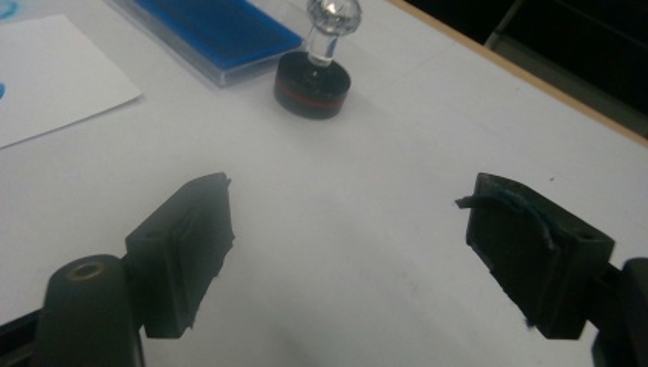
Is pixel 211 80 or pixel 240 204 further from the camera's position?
pixel 211 80

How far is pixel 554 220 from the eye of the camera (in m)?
0.07

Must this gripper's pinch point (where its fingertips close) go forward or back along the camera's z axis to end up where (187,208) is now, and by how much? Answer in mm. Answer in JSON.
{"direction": "back", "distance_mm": 36}

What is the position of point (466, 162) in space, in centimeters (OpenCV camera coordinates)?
(11.0, -1.6, 25.3)

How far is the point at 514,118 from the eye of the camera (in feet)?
1.05

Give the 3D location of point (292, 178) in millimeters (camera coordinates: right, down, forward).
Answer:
(-18, -4, 195)

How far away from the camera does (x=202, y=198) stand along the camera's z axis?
0.268 ft

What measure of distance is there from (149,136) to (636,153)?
1.499 ft

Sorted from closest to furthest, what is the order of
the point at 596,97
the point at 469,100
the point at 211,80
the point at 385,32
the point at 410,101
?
the point at 211,80
the point at 410,101
the point at 469,100
the point at 385,32
the point at 596,97

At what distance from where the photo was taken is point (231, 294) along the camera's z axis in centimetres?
14.3

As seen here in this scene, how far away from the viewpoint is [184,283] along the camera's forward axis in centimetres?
7.1

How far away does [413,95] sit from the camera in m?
0.30

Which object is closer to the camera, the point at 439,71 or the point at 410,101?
the point at 410,101

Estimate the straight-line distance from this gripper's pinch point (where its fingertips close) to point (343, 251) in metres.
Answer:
0.07

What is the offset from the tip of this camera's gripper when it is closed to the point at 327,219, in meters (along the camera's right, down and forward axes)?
(-0.006, 0.011, 0.071)

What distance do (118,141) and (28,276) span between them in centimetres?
7.8

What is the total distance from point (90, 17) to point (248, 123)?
0.494ft

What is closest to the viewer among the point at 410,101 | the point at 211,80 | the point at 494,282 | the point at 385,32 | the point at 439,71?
the point at 494,282

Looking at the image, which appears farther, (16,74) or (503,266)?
(16,74)

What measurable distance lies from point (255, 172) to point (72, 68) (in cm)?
13.4

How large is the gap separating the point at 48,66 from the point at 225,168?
0.13 m

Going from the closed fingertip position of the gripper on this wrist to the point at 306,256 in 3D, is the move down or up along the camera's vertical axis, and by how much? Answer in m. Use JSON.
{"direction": "down", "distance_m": 0.027}

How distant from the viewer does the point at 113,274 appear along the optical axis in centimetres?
6.1

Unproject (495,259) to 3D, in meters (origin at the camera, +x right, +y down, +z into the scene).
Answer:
(0.046, 0.020, 0.088)

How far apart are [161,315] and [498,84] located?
394 millimetres

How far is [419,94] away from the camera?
0.30m

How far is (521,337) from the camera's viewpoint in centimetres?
16.9
